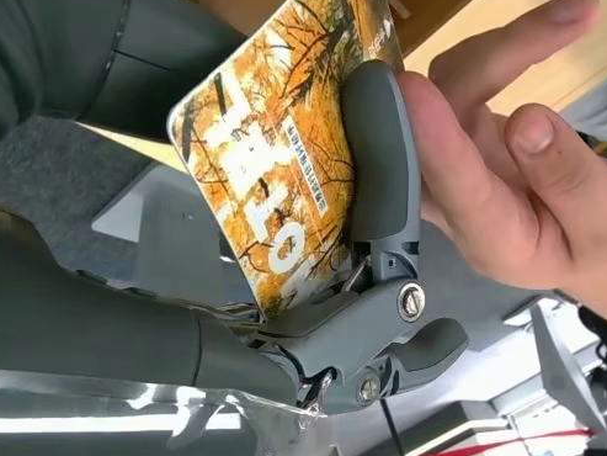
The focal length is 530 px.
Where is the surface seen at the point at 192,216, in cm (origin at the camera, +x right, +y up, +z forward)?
(-34.2, 3.8, 171.2)

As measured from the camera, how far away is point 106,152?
5.122 feet

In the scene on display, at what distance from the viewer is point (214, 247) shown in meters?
1.705

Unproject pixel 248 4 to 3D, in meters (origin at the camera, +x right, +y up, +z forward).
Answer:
(-0.027, 0.113, 0.267)

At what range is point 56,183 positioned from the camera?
5.335 ft

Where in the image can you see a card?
(283,152)

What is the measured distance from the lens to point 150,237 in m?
1.559

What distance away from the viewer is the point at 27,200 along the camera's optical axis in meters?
1.669

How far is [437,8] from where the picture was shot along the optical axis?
21.9 cm

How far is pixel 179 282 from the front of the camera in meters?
1.492

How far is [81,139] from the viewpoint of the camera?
4.912ft
